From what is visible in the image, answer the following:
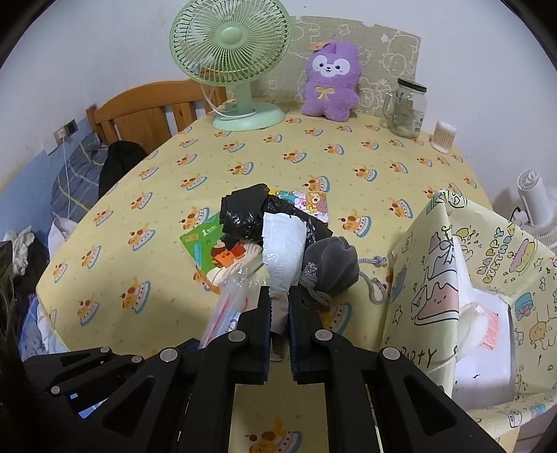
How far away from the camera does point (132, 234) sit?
0.778 ft

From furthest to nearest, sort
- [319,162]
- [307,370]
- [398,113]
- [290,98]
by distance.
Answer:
[290,98]
[398,113]
[319,162]
[307,370]

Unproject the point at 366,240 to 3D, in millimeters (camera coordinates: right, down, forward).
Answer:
(95, 14, 221)

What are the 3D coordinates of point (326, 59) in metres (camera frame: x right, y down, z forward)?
(0.113, -0.398, 0.397)

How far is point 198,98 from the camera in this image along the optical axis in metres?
0.610

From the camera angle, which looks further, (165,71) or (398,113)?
(165,71)

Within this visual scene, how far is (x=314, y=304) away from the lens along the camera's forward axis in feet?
0.495

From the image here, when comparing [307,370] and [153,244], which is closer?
[307,370]

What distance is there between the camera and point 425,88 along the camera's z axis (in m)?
0.326

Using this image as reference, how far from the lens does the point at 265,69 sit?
338 millimetres

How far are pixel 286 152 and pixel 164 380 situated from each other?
0.353m

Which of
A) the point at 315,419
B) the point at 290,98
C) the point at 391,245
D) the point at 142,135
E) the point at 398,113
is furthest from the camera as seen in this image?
the point at 142,135

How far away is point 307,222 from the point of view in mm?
189

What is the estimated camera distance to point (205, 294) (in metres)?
0.184

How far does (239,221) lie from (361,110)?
545mm

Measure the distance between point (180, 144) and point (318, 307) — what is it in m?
0.416

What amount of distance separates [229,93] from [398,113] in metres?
0.514

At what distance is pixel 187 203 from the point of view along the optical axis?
272mm

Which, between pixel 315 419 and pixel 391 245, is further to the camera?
pixel 391 245

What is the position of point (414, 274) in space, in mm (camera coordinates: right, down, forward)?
(91, 31, 122)

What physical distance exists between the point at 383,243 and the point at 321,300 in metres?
0.114

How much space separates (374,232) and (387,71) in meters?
0.486

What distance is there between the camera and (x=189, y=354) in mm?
69
